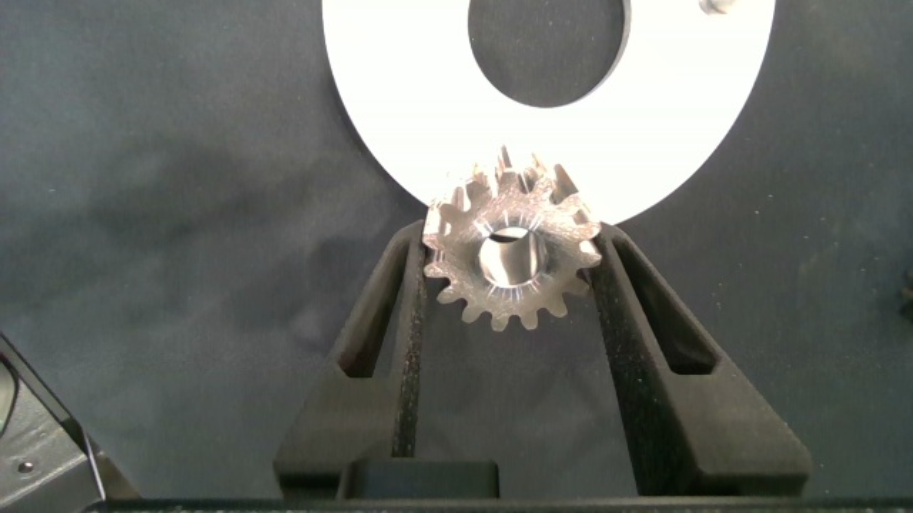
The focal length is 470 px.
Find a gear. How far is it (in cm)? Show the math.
Pixel: (524, 268)
Opposite edges: (438, 295), (580, 201)
Size in the image = sqrt((580 - 438)^2 + (295 - 201)^2) = 170 px
Real size ≈ 3.9 cm
Depth = focal length * real size / size in the image = 470 * 3.9 / 170 = 10.8 cm
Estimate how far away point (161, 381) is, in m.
0.186
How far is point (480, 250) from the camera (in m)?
0.107
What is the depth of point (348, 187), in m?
0.163
